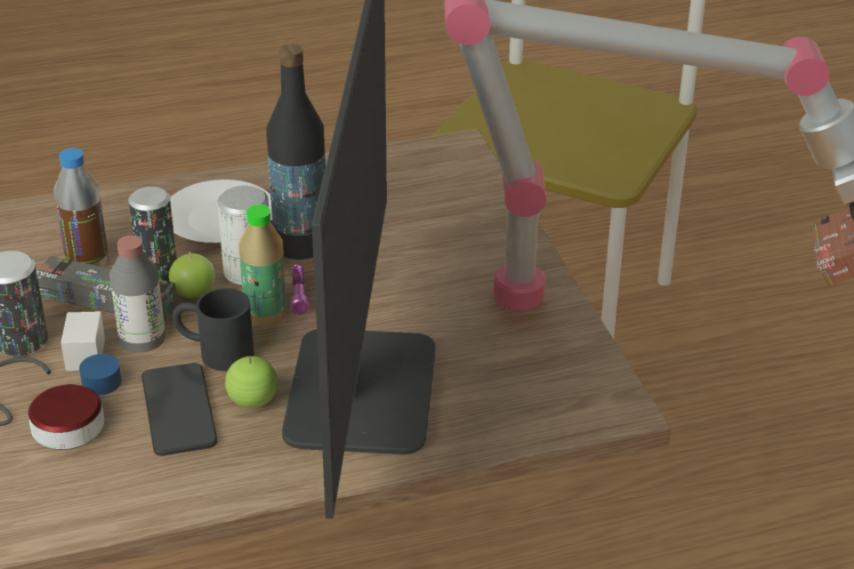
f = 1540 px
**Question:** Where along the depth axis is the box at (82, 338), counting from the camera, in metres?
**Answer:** The depth is 1.9 m.

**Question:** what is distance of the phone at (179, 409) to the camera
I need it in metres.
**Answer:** About 1.8 m.

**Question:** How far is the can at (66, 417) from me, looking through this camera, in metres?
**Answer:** Roughly 1.8 m from the viewpoint.

